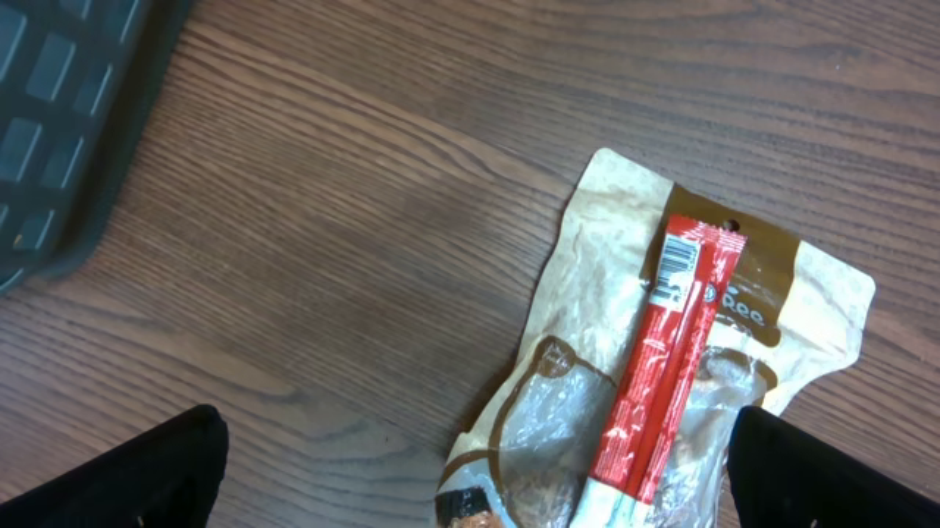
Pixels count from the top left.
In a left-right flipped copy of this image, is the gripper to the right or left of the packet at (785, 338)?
right

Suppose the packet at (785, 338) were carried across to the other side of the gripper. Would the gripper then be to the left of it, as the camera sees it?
no

